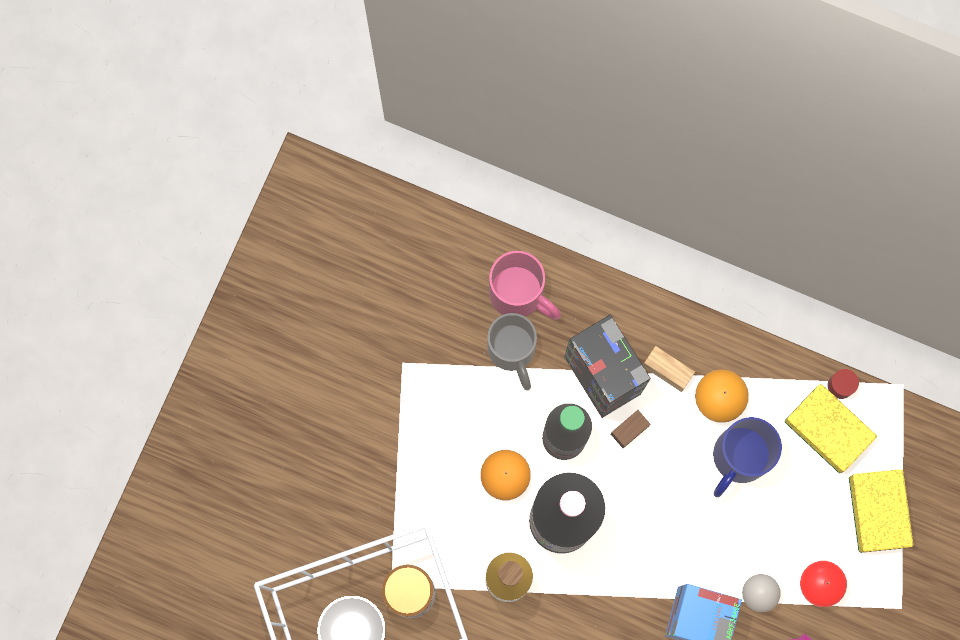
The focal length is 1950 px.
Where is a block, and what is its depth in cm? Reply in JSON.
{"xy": [668, 369], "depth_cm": 263.8}
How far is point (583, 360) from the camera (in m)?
2.511
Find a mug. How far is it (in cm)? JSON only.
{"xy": [512, 344], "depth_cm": 267.2}
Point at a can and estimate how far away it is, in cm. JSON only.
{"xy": [408, 591], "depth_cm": 249.9}
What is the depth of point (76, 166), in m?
3.573
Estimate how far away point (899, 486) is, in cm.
260.9
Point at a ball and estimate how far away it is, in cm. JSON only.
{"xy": [761, 593], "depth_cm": 257.0}
